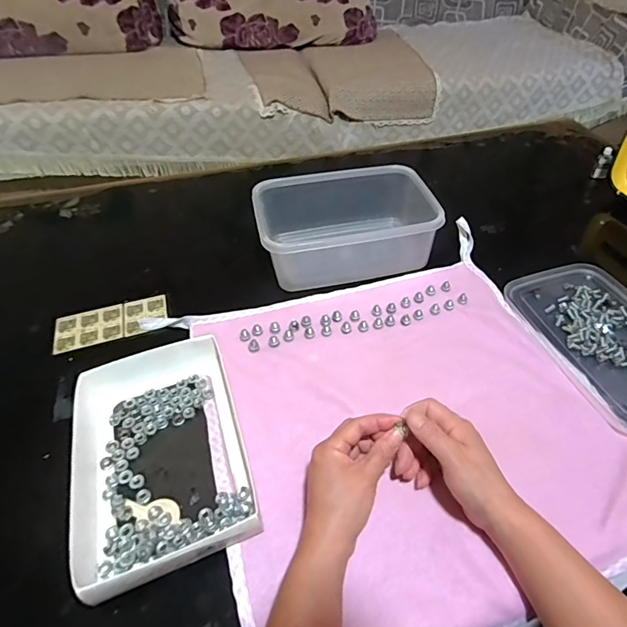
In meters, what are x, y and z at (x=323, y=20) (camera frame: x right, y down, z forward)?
(0.038, -0.983, 1.452)

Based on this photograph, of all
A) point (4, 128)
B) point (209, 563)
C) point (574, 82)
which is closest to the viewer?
point (209, 563)

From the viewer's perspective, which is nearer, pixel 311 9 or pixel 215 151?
pixel 215 151

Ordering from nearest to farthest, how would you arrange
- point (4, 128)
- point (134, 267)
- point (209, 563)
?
point (209, 563), point (134, 267), point (4, 128)

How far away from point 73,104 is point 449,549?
48.88 inches

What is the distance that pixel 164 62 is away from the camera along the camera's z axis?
130.0 cm

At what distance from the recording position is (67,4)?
1.324 meters

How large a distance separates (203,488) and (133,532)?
6.0 centimetres

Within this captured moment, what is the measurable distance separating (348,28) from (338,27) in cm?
3.6

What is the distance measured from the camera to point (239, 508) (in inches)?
16.48

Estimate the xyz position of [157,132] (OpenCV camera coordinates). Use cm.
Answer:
(-39.0, -46.7, 118.2)

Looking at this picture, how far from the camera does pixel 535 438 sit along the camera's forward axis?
1.468ft

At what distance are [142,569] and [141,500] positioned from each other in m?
0.071

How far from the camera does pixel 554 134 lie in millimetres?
903

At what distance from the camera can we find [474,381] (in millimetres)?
490

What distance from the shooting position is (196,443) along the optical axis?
18.57 inches

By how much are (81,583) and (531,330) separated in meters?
0.492

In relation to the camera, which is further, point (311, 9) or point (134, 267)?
point (311, 9)

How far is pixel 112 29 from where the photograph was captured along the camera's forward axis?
1381mm

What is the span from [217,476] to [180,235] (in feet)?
1.265

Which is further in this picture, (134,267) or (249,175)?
(249,175)

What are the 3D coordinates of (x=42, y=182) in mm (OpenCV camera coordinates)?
(-677, -340, 1223)

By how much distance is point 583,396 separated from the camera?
46.6cm
